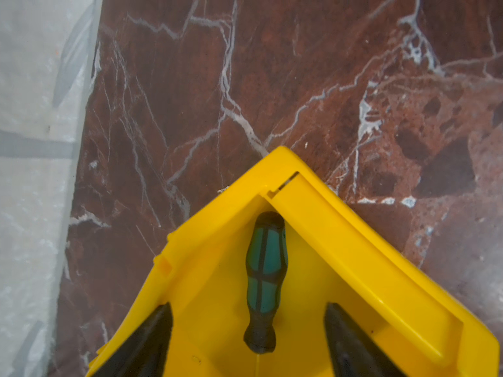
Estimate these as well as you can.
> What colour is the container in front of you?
Bright yellow.
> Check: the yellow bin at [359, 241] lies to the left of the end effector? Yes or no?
No
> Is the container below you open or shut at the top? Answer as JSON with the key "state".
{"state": "open"}
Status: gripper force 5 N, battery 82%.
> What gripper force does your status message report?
The status message reports a gripper force of 5 N.
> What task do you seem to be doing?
I seem to be picking up or placing a small object in a container.
